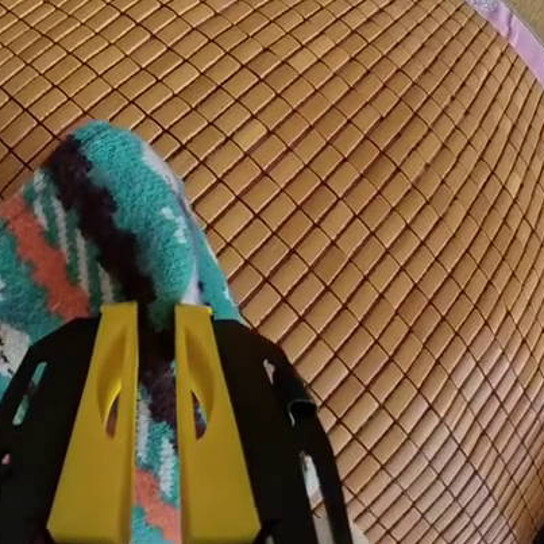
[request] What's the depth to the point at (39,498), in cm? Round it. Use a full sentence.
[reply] In this image, the depth of the point at (39,498) is roughly 5 cm.
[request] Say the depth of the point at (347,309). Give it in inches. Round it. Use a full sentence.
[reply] The point at (347,309) has a depth from the camera of 14 in.
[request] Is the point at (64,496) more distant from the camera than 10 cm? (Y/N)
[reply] N
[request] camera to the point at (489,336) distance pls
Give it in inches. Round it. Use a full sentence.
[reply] The point at (489,336) sits 16 in from the camera.
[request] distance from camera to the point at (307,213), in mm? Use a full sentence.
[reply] Along the camera's viewing axis, the point at (307,213) is 372 mm out.
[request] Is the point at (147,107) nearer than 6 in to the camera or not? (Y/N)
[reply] N
